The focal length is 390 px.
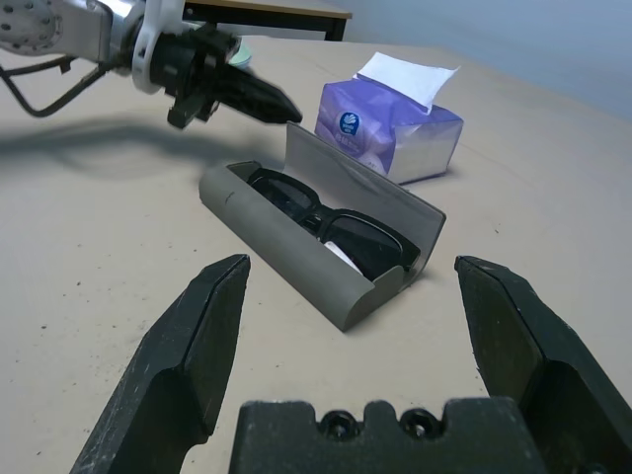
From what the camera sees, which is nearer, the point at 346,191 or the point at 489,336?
the point at 489,336

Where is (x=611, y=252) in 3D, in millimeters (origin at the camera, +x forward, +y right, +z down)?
(346, 267, 15)

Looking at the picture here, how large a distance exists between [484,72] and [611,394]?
1.11 m

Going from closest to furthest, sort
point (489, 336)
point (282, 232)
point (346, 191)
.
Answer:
point (489, 336) < point (282, 232) < point (346, 191)

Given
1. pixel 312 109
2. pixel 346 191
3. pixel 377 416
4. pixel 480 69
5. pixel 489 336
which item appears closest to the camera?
pixel 377 416

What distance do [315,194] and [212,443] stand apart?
0.17m

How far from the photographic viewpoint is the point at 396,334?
21.6cm

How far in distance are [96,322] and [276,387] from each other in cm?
9.2

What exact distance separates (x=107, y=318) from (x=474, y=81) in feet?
3.00

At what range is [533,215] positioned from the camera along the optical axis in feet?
1.23

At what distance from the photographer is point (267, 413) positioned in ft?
0.20

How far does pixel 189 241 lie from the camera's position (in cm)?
24.2

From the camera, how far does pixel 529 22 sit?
1.23 m

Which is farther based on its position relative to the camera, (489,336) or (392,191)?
(392,191)

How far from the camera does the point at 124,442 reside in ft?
0.21

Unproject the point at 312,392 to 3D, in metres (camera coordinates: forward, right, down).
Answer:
(0.177, -0.002, 0.072)

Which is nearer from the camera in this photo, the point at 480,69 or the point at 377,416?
the point at 377,416

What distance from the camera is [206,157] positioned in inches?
13.09

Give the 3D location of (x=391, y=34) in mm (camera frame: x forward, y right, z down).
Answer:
(1692, 333, -891)

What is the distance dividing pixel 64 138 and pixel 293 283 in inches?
9.24

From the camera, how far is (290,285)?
0.753 feet

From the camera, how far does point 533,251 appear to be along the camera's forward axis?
1.050 ft

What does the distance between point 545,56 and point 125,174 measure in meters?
1.37
